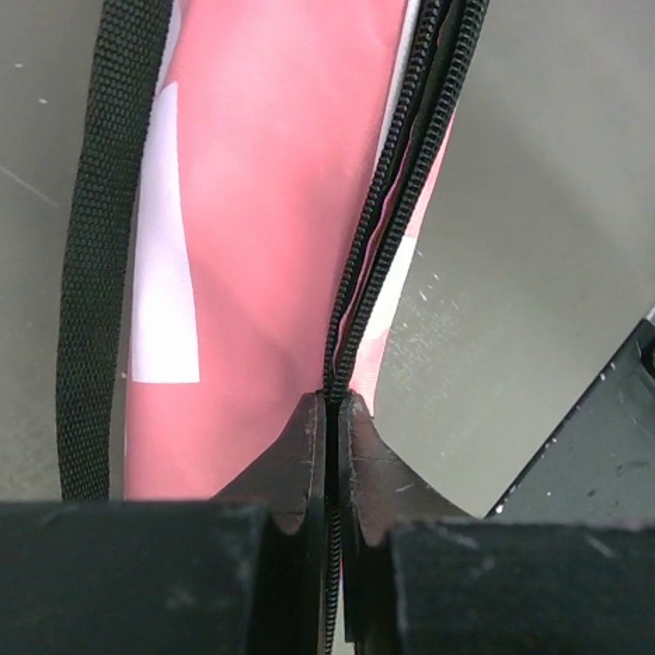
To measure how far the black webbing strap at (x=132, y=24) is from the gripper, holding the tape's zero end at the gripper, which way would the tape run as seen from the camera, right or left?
left

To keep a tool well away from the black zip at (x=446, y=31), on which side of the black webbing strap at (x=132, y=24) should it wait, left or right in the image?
left

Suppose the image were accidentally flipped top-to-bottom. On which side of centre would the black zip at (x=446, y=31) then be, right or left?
right

